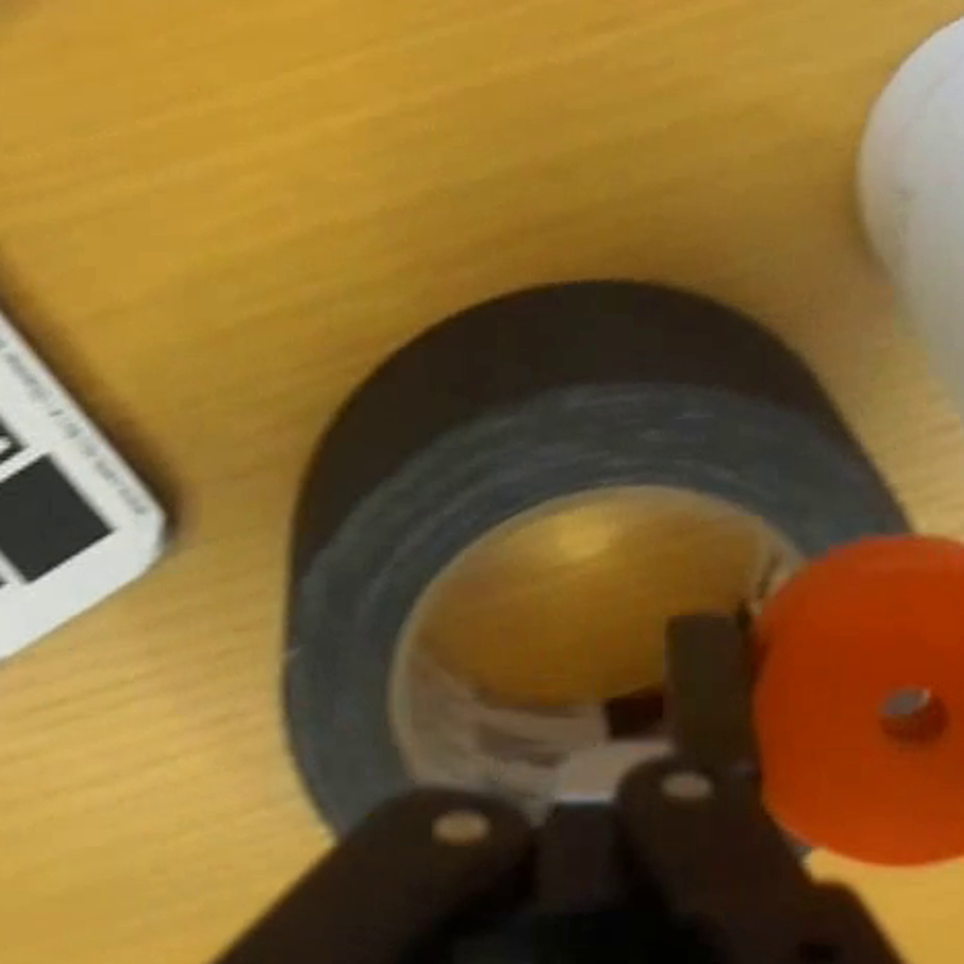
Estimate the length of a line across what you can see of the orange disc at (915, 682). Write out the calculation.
Real size ~ 3.6 cm
Opposite edges: (915, 535), (915, 865)
Apparent size = 865 - 535 = 330 px
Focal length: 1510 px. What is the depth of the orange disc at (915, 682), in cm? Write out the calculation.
Depth = focal length * real size / apparent size = 1510 * 3.6 / 330 = 16.5 cm
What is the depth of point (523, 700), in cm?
33.2
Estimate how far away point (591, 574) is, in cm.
32.1
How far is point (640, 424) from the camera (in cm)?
25.1
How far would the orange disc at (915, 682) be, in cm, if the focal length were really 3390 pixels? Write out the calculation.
Depth = focal length * real size / apparent size = 3390 * 3.6 / 330 = 37.0 cm
